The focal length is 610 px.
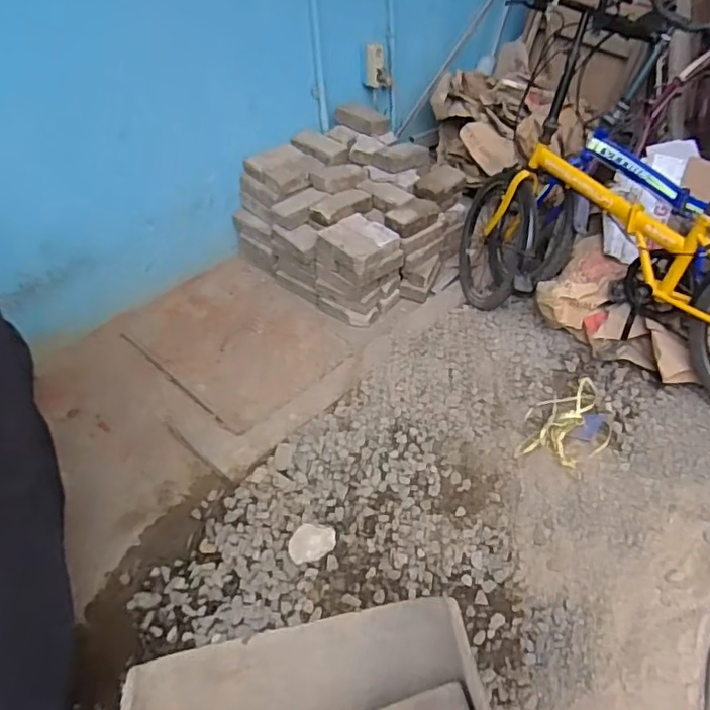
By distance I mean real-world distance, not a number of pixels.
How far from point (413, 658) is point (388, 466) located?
44.93 inches

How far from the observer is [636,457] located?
63.04 inches

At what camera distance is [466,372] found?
1952 mm

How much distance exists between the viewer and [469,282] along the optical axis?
2318 mm

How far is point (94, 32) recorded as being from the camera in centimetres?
193.4

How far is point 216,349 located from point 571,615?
145.1cm

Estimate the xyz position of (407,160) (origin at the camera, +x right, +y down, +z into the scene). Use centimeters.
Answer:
(21.8, -76.2, 236.1)

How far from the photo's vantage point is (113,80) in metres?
2.03

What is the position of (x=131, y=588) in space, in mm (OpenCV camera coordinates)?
(-546, 585, 1634)

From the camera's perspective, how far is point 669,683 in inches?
45.60

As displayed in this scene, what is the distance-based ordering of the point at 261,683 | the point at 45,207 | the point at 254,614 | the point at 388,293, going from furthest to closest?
the point at 388,293, the point at 45,207, the point at 254,614, the point at 261,683

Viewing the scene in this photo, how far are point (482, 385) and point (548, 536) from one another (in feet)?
1.82

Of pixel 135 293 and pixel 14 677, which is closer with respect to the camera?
pixel 14 677

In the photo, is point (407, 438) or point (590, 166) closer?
point (407, 438)

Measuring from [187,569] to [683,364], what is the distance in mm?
1502

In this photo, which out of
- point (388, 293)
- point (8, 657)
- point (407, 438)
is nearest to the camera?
point (8, 657)

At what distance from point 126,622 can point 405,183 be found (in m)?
1.70

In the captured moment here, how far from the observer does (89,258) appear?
7.141 ft

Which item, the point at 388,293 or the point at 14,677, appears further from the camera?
the point at 388,293

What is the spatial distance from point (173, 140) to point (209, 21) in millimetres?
416

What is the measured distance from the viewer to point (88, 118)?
2031 mm

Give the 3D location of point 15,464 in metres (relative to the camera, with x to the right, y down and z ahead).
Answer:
(-0.585, 0.190, 1.164)

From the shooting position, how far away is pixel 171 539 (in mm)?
1722
